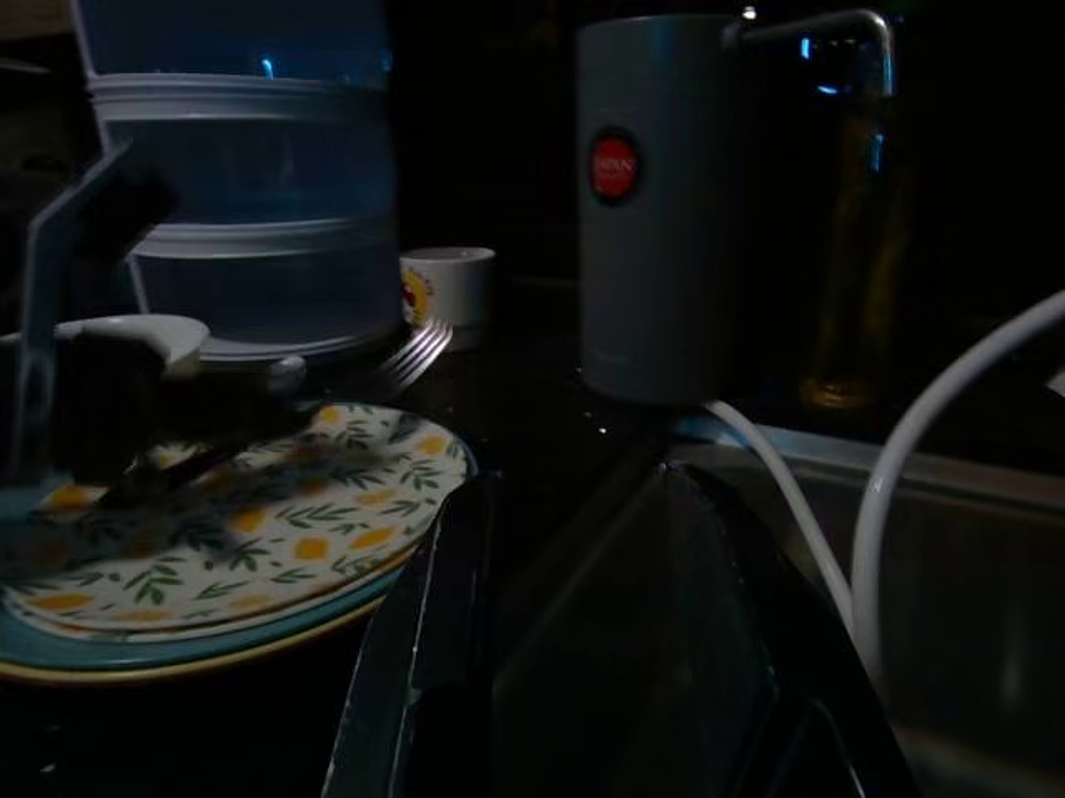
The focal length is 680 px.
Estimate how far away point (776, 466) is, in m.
0.349
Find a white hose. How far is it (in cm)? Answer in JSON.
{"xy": [829, 569], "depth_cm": 29.6}
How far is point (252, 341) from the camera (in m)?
0.550
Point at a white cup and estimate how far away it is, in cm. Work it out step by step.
Position in the image: (445, 278)
Endpoints: (405, 298), (490, 298)
Span in pixels = 490 - 405 = 85 px
Real span ~ 7.3 cm
Distance = focal length * real span / span in pixels = 680 * 7.3 / 85 = 58.4 cm
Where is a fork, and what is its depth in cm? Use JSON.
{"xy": [145, 482], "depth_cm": 30.8}
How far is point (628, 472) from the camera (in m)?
0.407
